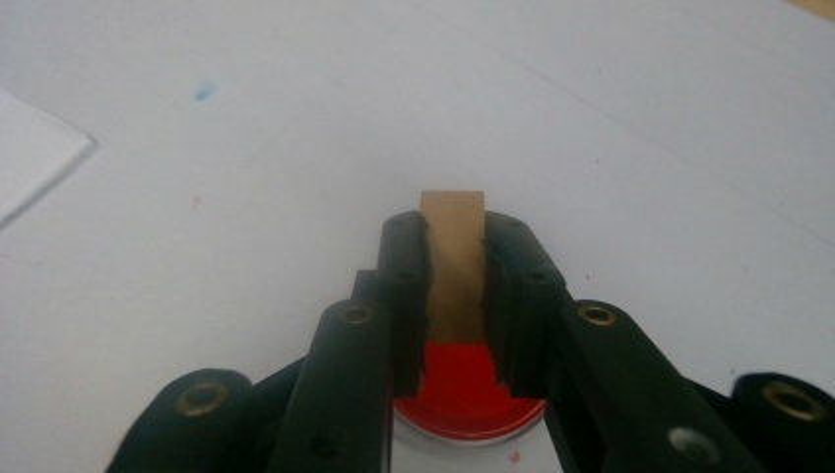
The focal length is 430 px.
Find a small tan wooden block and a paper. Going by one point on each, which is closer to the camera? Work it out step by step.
Small tan wooden block: at (453, 209), depth ≈ 10.5 cm
Paper: at (44, 148), depth ≈ 19.0 cm
Comparison: 10.5 < 19.0
Closer: small tan wooden block
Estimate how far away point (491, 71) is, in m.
0.226
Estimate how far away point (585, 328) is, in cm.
7.0
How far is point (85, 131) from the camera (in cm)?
19.6
